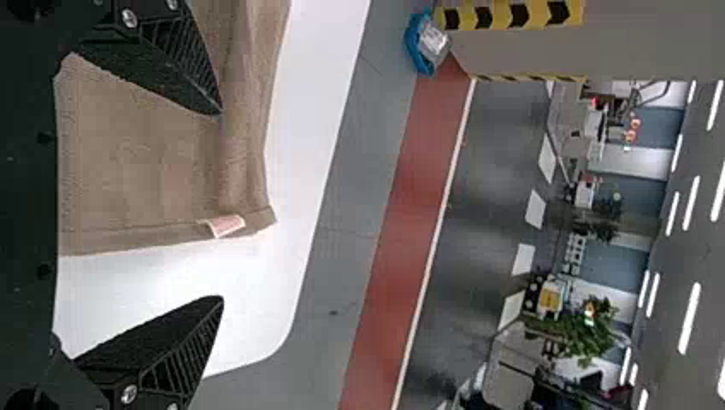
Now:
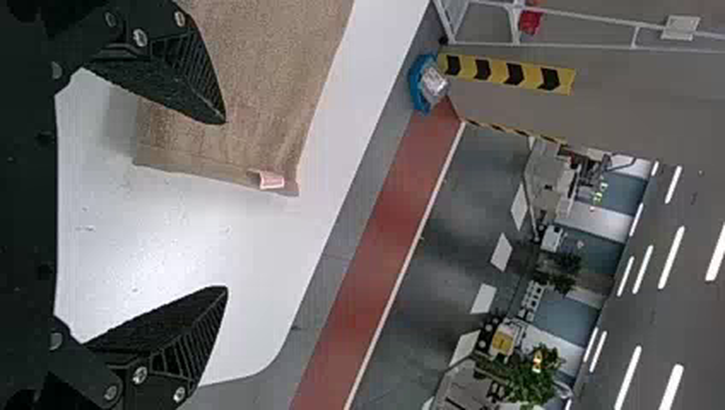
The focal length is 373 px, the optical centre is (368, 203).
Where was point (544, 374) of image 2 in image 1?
[598, 326]
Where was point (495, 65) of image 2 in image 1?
[496, 10]
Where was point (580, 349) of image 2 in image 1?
[633, 295]
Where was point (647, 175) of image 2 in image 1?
[683, 103]
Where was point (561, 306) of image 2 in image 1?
[607, 255]
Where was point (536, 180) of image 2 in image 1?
[560, 128]
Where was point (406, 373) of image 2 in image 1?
[454, 343]
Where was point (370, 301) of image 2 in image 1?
[405, 277]
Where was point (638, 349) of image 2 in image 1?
[697, 286]
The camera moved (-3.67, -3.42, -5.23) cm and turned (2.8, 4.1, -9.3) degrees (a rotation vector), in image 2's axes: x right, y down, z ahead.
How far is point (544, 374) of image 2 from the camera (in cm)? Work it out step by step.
Same point in image 1: (598, 326)
Lens distortion: small
Corrected for the turn = (598, 326) rotated by (-2.8, -4.1, 9.3) degrees = (543, 374)
Disparity in x = 543 - 544 = -1 px, too small to triangulate
Depth ≈ 812.4 cm
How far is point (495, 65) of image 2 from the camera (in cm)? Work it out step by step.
Same point in image 1: (496, 10)
Lens distortion: small
Corrected for the turn = (496, 10) rotated by (-2.8, -4.1, 9.3) degrees = (491, 57)
Disparity in y = 57 - 65 = -8 px, too small to triangulate
Depth ≈ 214.3 cm
